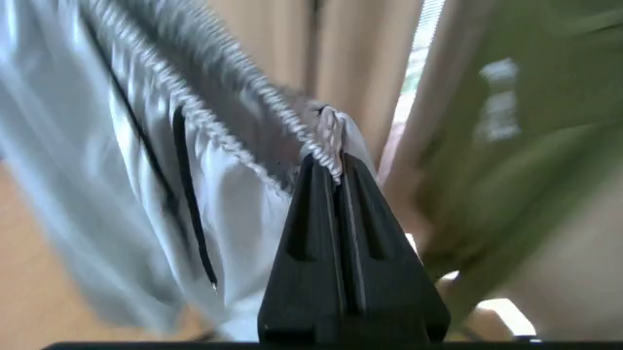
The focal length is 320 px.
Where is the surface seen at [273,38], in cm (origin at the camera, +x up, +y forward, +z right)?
(39.4, 89.6, -10.6)

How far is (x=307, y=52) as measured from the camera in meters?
0.838

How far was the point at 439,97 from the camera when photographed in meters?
0.651

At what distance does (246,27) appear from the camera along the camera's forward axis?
885mm

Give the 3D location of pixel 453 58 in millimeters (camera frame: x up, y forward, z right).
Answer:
(221, 587, 269)

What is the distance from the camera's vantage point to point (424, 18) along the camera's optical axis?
57.6cm

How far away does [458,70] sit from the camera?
0.591 m

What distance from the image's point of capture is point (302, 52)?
2.753 feet

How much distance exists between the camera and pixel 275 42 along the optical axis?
2.971 ft

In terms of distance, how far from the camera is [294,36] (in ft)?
2.646

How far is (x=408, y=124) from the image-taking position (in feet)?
2.423
